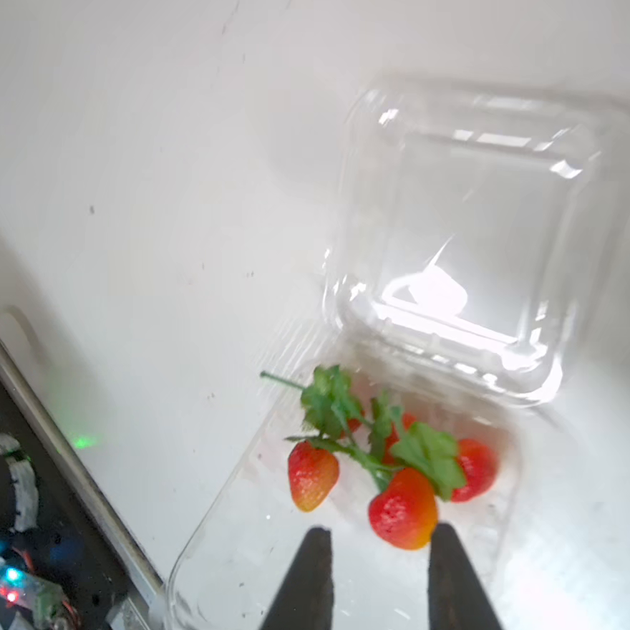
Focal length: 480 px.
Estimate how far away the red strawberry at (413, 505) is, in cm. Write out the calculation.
Physical span ≈ 2.4 cm
Endpoints: (384, 539), (431, 486)
Span in pixels = √((431 − 384)² + (539 − 486)²) = 71 px
Depth = focal length × physical span / span in pixels = 480 × 2.4 / 71 = 16.2 cm
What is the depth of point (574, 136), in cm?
18.0
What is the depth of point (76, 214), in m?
0.291
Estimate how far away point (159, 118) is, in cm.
26.6
